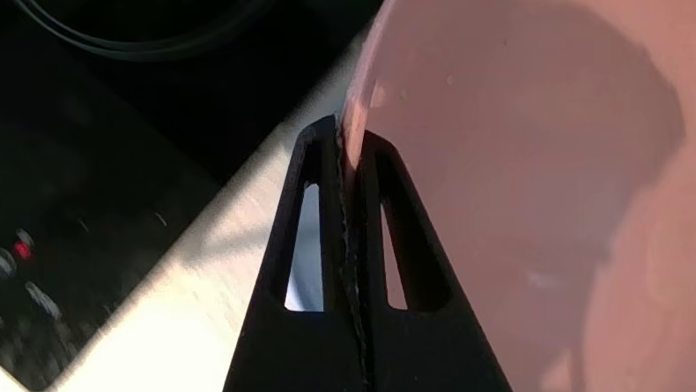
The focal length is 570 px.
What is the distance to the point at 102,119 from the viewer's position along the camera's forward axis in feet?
0.998

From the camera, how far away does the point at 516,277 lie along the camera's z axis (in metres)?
0.186

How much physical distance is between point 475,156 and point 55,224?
0.235 m

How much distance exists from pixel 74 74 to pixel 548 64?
0.810 ft

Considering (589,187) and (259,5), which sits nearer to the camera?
(589,187)

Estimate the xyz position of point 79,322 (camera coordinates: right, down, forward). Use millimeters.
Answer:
(-146, 69, 300)

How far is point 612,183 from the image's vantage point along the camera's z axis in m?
0.205

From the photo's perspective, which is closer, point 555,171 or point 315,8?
point 555,171

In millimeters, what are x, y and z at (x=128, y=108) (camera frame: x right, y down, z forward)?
(-123, -49, 306)

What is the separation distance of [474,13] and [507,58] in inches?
0.79

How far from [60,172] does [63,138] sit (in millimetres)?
18

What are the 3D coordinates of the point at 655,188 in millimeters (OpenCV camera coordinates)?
(108, -3, 214)

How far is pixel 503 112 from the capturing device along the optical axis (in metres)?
0.175

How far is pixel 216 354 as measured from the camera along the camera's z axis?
0.313 m

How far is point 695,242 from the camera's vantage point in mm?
219

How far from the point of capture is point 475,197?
0.570ft

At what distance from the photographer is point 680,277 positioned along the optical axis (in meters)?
0.217

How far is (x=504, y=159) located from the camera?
179mm

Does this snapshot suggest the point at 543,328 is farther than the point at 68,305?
No

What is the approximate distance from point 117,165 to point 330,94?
0.127 m

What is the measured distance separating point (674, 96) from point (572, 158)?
0.050 metres
